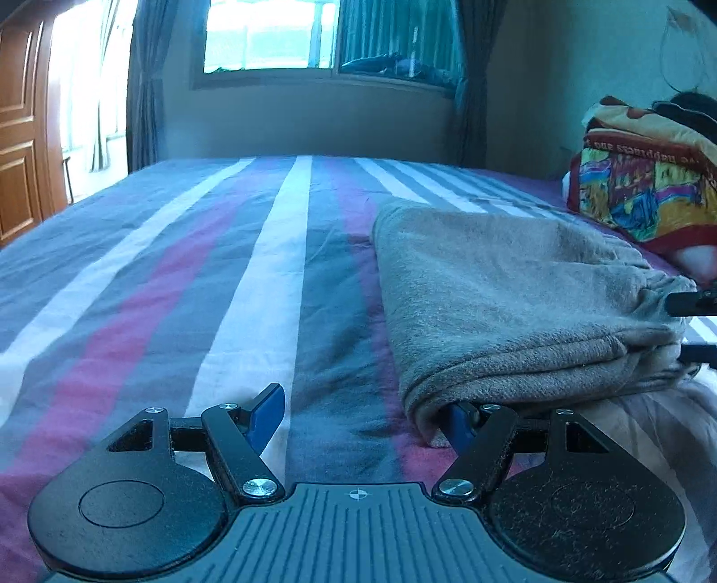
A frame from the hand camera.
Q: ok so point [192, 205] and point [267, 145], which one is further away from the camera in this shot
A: point [267, 145]
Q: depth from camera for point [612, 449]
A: 0.06m
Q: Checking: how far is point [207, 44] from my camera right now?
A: 1.39m
